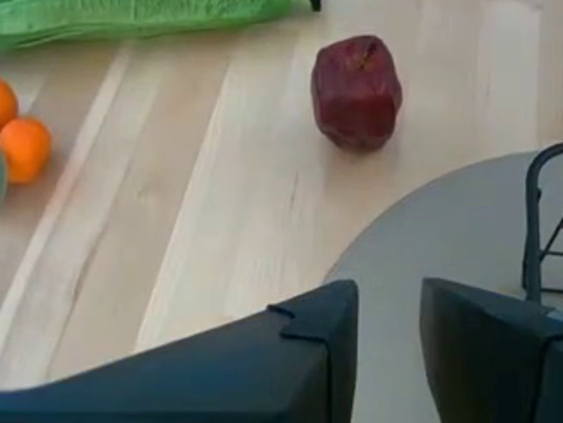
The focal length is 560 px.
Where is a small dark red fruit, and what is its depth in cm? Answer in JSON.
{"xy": [355, 81], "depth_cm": 33.1}
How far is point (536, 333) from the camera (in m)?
0.068
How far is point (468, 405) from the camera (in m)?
0.075
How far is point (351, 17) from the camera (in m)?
0.447
